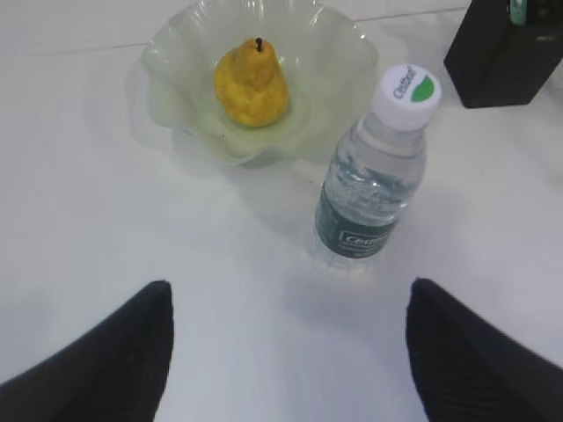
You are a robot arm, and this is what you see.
Quick check: width of the pear at (x=251, y=82)?
=> 64 mm
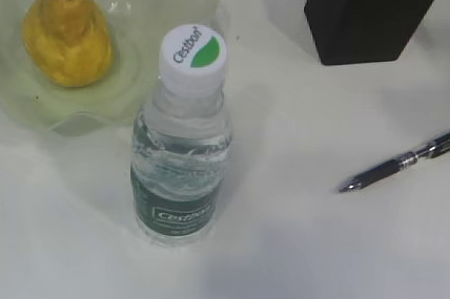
Quick check: width of the bottle at (x=180, y=154)?
=> 55 mm
